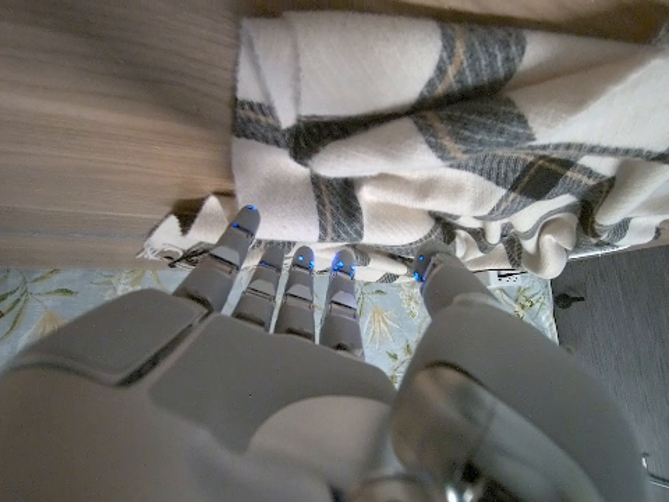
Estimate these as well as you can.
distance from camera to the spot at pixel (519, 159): 245 mm
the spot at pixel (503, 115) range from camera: 146 mm
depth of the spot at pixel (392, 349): 813 mm
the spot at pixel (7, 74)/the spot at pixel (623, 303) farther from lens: The spot at pixel (623, 303)
